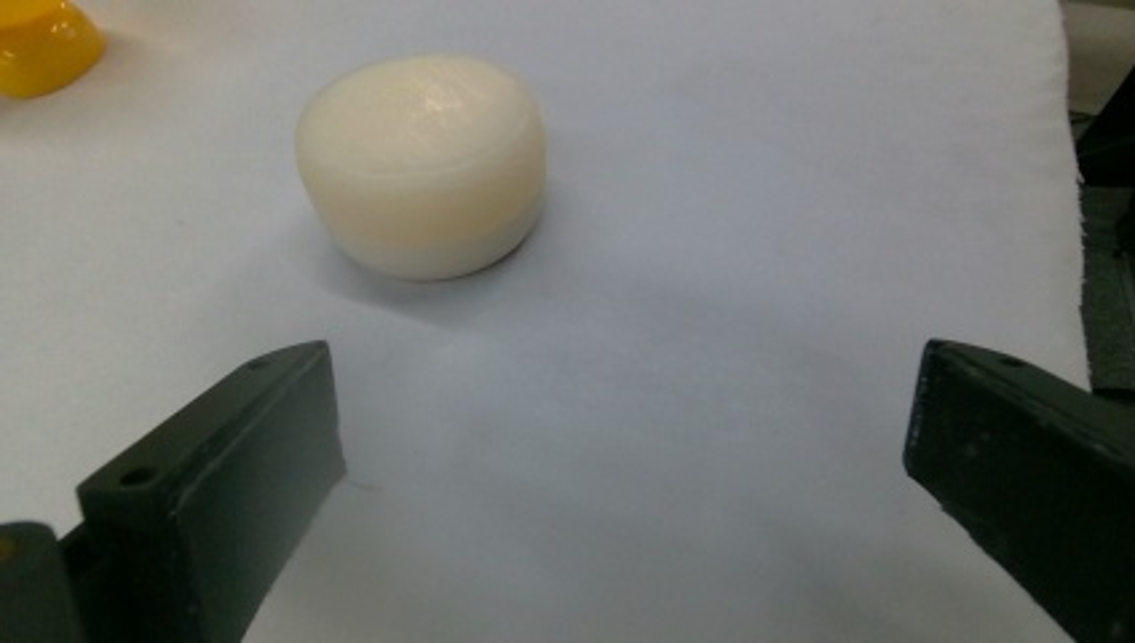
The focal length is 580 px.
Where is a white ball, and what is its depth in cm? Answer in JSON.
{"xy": [418, 135], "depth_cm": 14.6}
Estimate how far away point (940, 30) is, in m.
0.246
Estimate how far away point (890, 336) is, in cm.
15.2
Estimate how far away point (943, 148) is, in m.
0.199
